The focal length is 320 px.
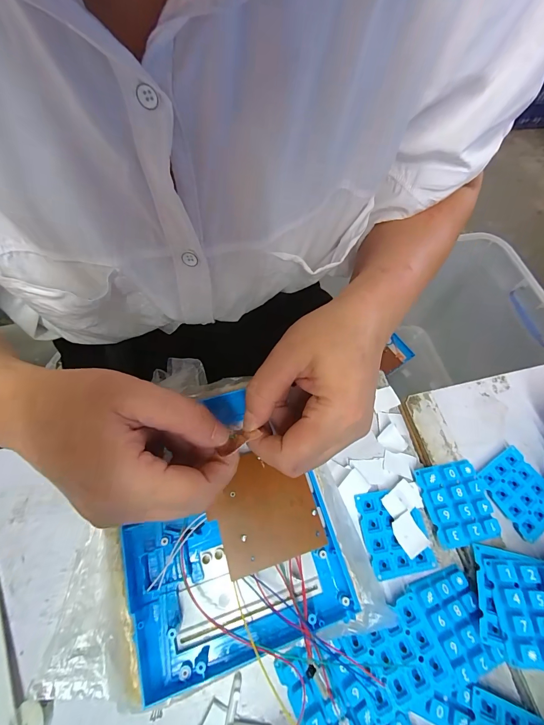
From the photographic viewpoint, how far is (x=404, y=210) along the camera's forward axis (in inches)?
10.80

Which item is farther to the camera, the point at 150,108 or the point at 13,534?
the point at 13,534

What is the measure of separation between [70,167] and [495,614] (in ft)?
1.245

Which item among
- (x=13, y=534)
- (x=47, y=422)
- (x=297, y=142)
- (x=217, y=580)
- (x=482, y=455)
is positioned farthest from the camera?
(x=482, y=455)

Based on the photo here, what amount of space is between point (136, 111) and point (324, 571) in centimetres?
29.3

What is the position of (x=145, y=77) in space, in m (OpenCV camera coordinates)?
(-0.059, -0.134, 0.153)

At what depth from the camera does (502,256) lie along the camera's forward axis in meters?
0.947

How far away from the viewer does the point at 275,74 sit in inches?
6.51

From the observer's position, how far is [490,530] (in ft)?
0.818

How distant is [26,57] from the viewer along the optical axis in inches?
5.60

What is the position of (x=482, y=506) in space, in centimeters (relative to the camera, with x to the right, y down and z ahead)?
(16.7, 11.4, 25.6)

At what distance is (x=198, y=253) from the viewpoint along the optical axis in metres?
0.218

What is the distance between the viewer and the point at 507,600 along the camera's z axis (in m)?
0.220

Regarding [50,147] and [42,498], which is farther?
[42,498]

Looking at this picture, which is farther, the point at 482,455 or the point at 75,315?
the point at 482,455

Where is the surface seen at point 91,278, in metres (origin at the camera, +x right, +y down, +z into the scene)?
(-0.114, -0.053, 0.204)

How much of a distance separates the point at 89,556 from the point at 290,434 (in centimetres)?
17.5

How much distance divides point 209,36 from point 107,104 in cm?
5.8

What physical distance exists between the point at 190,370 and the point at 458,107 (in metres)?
0.281

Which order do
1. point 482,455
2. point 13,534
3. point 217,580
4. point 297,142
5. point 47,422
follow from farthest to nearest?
point 482,455
point 13,534
point 217,580
point 297,142
point 47,422

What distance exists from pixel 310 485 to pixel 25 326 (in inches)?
11.61

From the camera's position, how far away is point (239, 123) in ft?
0.586

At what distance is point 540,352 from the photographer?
0.791 meters
